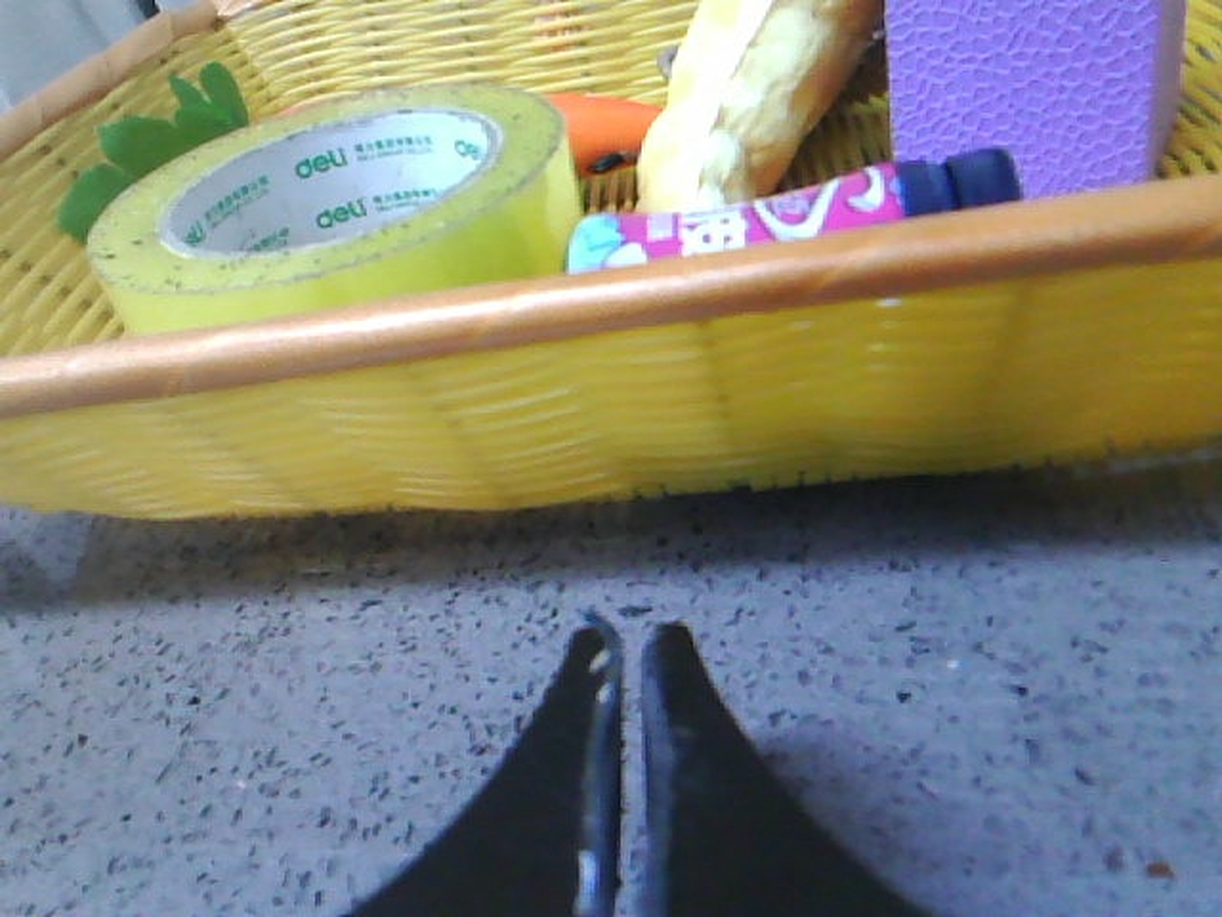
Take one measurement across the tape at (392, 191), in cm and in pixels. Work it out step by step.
Real span ≈ 11.1 cm
Edge pixels: (88, 240), (571, 166)
Span in pixels = √((571 - 88)² + (240 - 166)²) = 489 px
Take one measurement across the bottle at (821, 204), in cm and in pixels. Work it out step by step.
Real span ≈ 7.8 cm
Edge pixels: (570, 249), (1013, 171)
Span in pixels = √((1013 - 570)² + (249 - 171)²) = 450 px
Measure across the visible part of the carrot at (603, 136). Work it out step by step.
Real span ≈ 2.3 cm
Edge pixels: (603, 96), (603, 169)
Span in pixels = 169 - 96 = 73 px
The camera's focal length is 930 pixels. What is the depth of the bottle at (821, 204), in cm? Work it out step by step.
Distance = focal length · real span / span in pixels = 930 · 7.8 / 450 = 16.1 cm
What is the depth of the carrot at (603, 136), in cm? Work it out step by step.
Distance = focal length · real span / span in pixels = 930 · 2.3 / 73 = 29.3 cm
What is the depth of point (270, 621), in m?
0.191
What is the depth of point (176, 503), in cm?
19.7
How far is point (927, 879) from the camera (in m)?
0.128
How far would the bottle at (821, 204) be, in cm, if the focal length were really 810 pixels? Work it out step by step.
Distance = focal length · real span / span in pixels = 810 · 7.8 / 450 = 14.0 cm
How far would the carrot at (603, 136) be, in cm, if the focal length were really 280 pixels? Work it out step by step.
Distance = focal length · real span / span in pixels = 280 · 2.3 / 73 = 8.8 cm
